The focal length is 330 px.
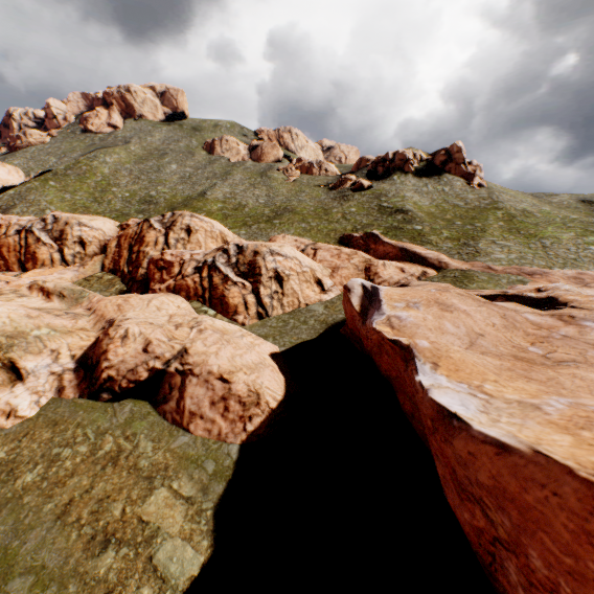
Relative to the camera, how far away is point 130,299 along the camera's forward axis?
30594 millimetres

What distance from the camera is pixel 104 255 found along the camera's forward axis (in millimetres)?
43326

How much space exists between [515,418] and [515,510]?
99.1 inches

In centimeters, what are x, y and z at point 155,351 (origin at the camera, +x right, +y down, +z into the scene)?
(-931, 358, 2172)

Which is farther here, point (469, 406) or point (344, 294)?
point (344, 294)

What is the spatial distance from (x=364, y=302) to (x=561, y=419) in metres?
13.3

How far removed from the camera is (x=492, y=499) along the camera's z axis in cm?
852

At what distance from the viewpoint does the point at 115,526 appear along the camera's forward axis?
14658 millimetres

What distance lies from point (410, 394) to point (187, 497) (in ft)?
37.9

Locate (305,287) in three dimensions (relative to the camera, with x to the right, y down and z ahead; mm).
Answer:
(859, -1036, 33869)

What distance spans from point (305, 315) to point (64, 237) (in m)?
35.9

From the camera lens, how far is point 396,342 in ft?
49.0

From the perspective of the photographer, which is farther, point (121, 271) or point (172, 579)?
point (121, 271)

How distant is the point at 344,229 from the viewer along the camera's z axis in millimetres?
54390

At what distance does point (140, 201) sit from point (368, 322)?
2631 inches

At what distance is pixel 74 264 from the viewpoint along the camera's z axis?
44434mm

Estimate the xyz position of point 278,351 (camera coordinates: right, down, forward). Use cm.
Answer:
(-146, 426, 2611)

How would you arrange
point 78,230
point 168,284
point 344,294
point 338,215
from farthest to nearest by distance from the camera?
point 338,215 > point 78,230 > point 168,284 > point 344,294

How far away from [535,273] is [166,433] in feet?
120

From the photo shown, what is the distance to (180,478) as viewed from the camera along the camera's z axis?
656 inches

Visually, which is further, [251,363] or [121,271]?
[121,271]

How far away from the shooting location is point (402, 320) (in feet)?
58.7

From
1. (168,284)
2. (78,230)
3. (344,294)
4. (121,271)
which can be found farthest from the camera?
(78,230)
